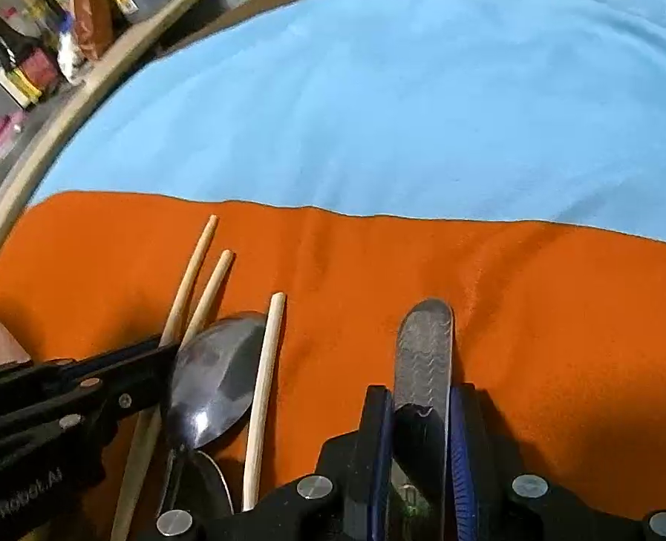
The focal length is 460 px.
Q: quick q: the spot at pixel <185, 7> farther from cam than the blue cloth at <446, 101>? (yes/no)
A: yes
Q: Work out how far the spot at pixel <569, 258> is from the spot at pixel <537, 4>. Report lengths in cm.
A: 13.2
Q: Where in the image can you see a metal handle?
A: <424, 353>
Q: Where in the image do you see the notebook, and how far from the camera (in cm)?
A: not in the image
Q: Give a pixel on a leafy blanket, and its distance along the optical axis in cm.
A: leafy blanket not visible
